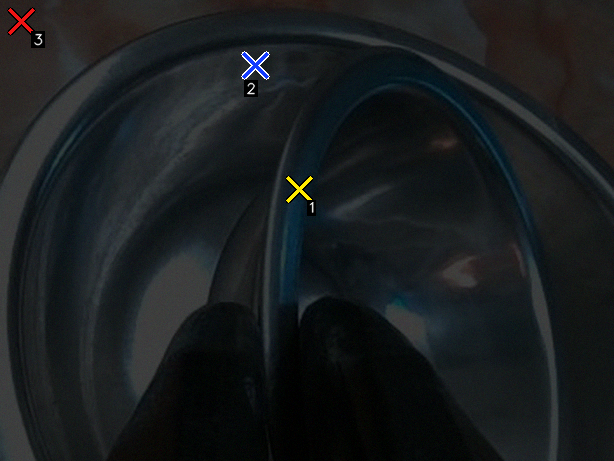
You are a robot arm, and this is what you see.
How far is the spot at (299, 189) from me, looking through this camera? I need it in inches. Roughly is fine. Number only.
4

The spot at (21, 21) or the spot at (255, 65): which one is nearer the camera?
spot at (255, 65)

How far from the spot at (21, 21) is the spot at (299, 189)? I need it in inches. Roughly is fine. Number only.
6

